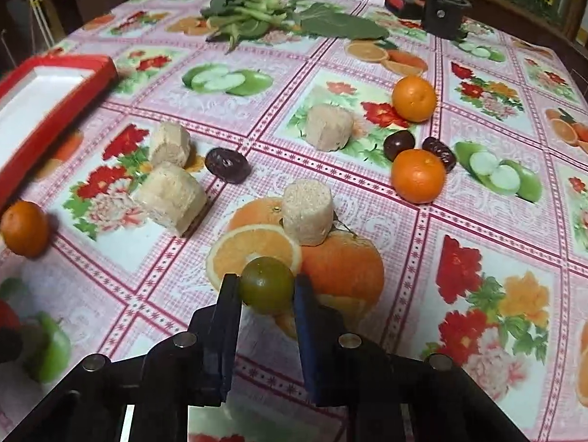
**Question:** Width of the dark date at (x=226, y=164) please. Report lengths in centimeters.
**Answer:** Around 1.8 cm across.

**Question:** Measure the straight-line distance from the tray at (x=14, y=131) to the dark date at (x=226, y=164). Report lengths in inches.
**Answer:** About 10.5 in apart.

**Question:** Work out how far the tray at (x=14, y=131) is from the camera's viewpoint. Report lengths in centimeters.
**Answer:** 23.9 cm or so.

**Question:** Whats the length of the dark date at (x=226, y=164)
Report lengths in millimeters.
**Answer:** It's 27 mm long.

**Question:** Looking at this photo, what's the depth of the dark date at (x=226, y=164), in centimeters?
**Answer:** Around 17.0 cm.

